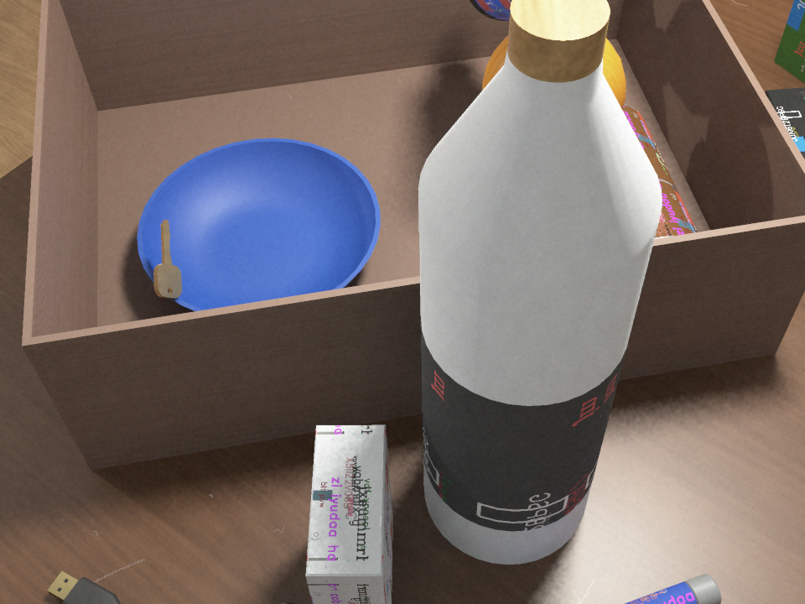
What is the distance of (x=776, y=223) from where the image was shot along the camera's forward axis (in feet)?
1.67

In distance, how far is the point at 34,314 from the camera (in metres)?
0.49

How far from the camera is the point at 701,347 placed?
0.58m

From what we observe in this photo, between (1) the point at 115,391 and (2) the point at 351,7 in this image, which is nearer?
(1) the point at 115,391

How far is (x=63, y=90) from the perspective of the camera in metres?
0.64

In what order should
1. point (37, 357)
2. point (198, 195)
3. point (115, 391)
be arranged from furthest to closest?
point (198, 195)
point (115, 391)
point (37, 357)

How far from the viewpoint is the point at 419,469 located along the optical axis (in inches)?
22.24

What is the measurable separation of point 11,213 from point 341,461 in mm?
357

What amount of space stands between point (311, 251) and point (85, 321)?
0.15 metres

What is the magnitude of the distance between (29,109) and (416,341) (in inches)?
57.34

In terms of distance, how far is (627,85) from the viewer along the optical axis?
748mm

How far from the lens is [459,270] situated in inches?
14.12

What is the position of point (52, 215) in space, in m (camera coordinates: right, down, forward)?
(-0.190, -0.047, 0.557)

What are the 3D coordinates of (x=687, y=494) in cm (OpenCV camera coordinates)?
(15.3, 10.4, 55.2)

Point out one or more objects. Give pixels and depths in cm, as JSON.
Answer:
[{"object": "bowl", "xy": [261, 223], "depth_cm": 67.0}, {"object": "plug", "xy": [80, 590], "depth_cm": 51.9}]

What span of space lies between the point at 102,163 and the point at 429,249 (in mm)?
413

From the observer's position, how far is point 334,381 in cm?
54.4

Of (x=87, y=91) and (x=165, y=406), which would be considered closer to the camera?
(x=165, y=406)
